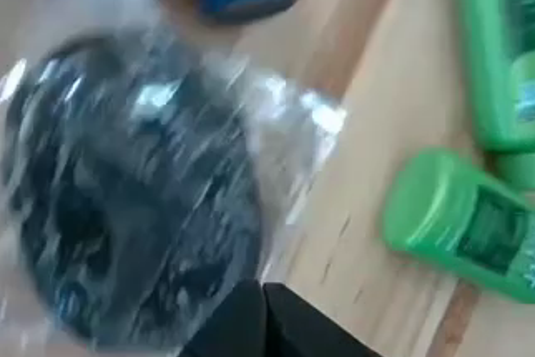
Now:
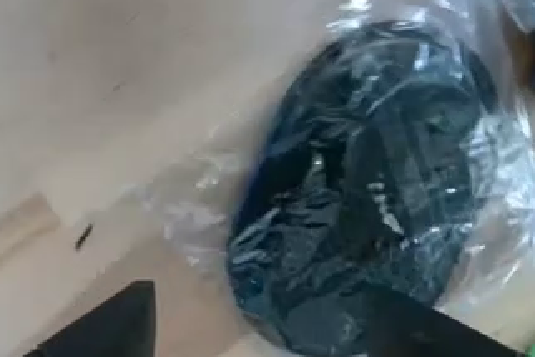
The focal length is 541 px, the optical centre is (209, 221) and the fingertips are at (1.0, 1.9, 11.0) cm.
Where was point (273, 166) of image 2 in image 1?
[30, 226]
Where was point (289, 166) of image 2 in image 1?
[44, 216]
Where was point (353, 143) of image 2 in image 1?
[83, 165]
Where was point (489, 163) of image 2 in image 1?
[224, 104]
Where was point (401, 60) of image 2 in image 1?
[81, 71]
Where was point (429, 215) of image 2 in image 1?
[196, 178]
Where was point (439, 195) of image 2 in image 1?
[193, 156]
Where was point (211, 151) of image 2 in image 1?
out of view
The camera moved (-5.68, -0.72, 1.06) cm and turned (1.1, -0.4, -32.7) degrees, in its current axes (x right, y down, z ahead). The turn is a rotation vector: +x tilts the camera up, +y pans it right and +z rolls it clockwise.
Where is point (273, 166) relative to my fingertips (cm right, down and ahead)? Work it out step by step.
Match in image 1: (30, 226)
Lens distortion: small
With the camera's turn undone = (30, 226) rotated by (-1.1, 0.4, 32.7) degrees = (57, 140)
Parallax in x = 57 − 273 = -216 px
Pixels from centre = 57 − 209 = -152 px
Depth = (focal length × move right − pixels from centre × move ahead) ÷ parallax = (541 × (-5.68) − (-152) × 1.06) ÷ (-216) = (-3072.88 − (-161.12)) ÷ (-216) = -2911.76 ÷ (-216) = 13.5 cm
Right of the camera = (x − centre x) × depth ÷ focal length = (273 − 209) × 13.5 ÷ 541 = 1.6 cm
Down from the camera = (y − centre y) × depth ÷ focal length = (166 − 221) × 13.5 ÷ 541 = -1.4 cm
From the fingertips = (right, down, depth) − fingertips = (1.6, -1.4, 13.5) − (1.0, 1.9, 11.0) = (0.6, -3.3, 2.5) cm
If I closed now, would that point be between the fingertips? no
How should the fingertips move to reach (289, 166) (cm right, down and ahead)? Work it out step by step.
Match in image 1: (44, 216)
Lens distortion: small
With the camera's turn undone = (44, 216) rotated by (-1.1, 0.4, 32.7) degrees = (74, 139)
Parallax in x = 74 − 289 = -215 px
Pixels from centre = 74 − 209 = -135 px
Depth = (focal length × move right − pixels from centre × move ahead) ÷ parallax = (541 × (-5.68) − (-135) × 1.06) ÷ (-215) = (-3072.88 − (-143.1)) ÷ (-215) = -2929.78 ÷ (-215) = 13.6 cm
Right of the camera = (x − centre x) × depth ÷ focal length = (289 − 209) × 13.6 ÷ 541 = 2.0 cm
Down from the camera = (y − centre y) × depth ÷ focal length = (166 − 221) × 13.6 ÷ 541 = -1.4 cm
From the fingertips = (right, down, depth) − fingertips = (2.0, -1.4, 13.6) − (1.0, 1.9, 11.0) = (1.0, -3.3, 2.6) cm
If I closed now, would that point be between the fingertips? no
